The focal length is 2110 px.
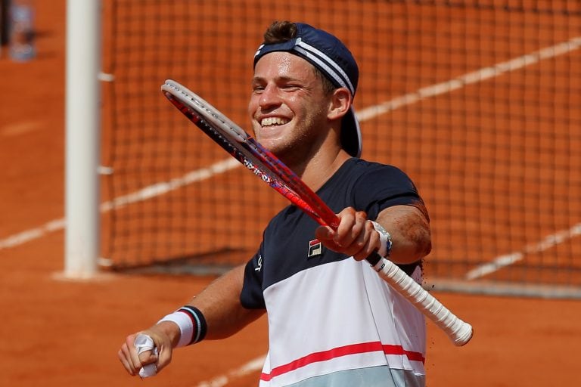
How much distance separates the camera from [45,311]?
1783cm

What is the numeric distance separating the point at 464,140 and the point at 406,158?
136 centimetres

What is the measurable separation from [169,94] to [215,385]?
25.3 feet

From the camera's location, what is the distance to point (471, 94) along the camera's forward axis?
30234 millimetres

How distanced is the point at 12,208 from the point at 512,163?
20.9ft

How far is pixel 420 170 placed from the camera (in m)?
25.9

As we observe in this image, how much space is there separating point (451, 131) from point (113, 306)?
1103cm

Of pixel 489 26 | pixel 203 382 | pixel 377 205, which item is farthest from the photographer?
pixel 489 26

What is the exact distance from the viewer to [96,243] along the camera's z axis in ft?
64.7

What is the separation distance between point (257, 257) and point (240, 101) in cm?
2293

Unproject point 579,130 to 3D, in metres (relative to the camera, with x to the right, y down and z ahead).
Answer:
(3.91, -0.86, 28.55)

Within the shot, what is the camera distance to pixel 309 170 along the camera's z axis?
7.45m

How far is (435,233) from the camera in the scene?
893 inches

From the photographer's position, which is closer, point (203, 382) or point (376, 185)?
point (376, 185)

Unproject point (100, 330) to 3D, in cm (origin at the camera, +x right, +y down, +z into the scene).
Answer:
(-153, 110, 1691)

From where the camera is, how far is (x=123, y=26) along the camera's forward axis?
34906 millimetres

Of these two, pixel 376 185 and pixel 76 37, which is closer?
pixel 376 185

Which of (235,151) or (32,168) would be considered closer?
(235,151)

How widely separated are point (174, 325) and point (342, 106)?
991 mm

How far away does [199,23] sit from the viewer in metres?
36.3

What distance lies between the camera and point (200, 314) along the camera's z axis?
25.8 ft

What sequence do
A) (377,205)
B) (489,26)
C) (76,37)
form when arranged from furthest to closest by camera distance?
(489,26), (76,37), (377,205)

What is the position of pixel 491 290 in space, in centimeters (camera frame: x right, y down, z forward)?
(182, 88, 1909)
